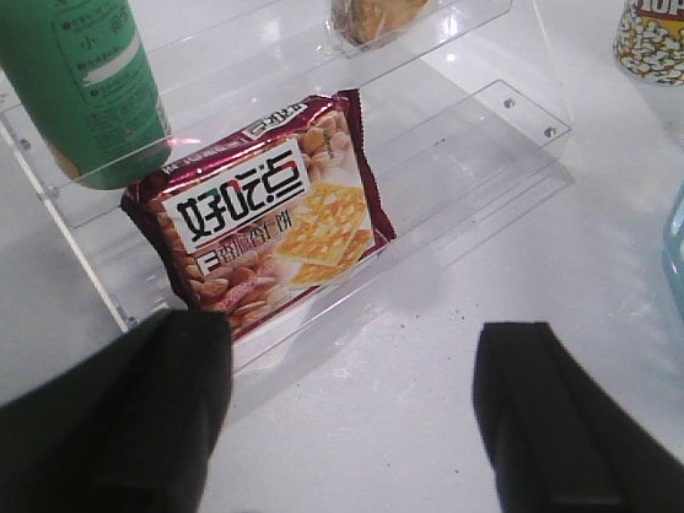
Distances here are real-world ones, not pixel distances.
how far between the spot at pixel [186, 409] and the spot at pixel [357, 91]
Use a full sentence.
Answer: distance from the spot at pixel [186, 409] to the spot at pixel [357, 91] is roughly 29.1 cm
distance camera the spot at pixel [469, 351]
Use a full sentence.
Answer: From where the picture was taken, the spot at pixel [469, 351] is about 39.1 cm away.
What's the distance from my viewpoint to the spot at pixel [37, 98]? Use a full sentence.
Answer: The depth of the spot at pixel [37, 98] is 29.3 cm.
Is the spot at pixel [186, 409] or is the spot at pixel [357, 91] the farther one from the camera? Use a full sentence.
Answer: Given the spot at pixel [186, 409] and the spot at pixel [357, 91], the farther one from the lens is the spot at pixel [357, 91].
